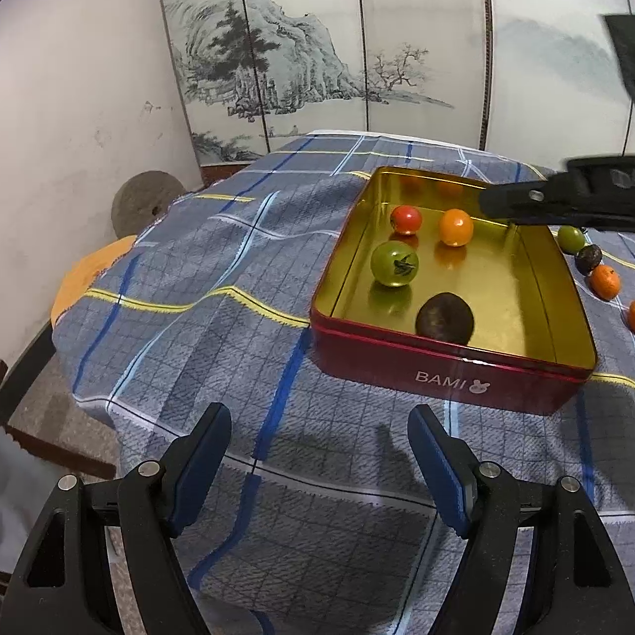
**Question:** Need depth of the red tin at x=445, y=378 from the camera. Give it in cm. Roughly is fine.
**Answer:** Depth: 15 cm.

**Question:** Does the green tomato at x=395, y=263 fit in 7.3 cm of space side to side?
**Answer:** yes

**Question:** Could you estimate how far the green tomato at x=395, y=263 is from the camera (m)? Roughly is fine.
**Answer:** Approximately 0.21 m.

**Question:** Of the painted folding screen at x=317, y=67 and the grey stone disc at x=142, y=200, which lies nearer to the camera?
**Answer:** The painted folding screen sits closer.

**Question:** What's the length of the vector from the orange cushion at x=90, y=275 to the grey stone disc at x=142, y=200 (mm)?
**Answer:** It comes to 861 mm.

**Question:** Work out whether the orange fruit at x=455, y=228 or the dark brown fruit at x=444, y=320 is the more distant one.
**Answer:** Probably the orange fruit.

